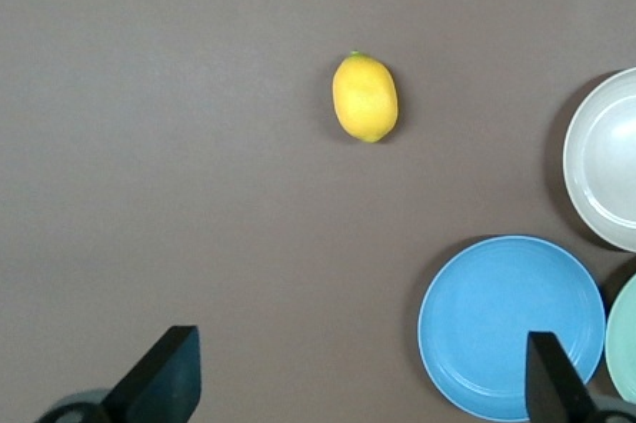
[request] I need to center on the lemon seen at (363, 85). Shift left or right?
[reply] left
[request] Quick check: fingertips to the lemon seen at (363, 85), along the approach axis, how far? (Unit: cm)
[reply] 37
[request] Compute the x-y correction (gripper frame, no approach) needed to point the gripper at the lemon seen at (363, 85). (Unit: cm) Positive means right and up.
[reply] [-2, 9]
